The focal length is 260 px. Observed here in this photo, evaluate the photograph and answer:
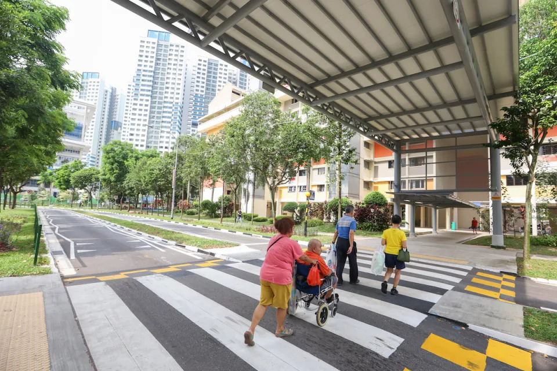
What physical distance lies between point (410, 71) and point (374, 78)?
3.80 feet

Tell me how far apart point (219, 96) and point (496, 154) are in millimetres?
50524

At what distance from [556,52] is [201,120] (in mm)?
61684

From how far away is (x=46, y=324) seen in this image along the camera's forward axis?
3.45 m

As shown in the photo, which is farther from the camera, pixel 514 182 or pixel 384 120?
pixel 514 182

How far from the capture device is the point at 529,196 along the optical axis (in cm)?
995

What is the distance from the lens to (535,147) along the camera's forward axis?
9.62 m

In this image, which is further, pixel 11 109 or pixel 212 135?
pixel 212 135

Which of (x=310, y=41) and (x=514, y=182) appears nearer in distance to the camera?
(x=310, y=41)

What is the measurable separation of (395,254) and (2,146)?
13.6 meters

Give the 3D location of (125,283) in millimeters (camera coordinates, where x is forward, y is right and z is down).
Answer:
(5539, -3257, 2083)

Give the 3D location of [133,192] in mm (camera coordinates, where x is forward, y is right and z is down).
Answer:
(43906, -24446, 1127)

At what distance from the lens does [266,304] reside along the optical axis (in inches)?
125

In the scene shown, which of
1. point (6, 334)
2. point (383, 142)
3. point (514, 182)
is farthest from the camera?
point (514, 182)

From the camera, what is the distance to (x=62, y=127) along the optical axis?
11.5 meters

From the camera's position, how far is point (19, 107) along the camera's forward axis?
727 cm

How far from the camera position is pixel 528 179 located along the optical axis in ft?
32.3

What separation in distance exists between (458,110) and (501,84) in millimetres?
1856

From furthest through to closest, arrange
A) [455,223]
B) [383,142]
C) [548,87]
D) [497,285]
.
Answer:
[455,223] → [383,142] → [548,87] → [497,285]

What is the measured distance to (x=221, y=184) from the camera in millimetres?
44969

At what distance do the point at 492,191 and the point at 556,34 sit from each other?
7.74 m

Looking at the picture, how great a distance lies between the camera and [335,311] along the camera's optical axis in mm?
4090

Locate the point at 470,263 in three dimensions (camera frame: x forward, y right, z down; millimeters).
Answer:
(9711, 7162, 2915)
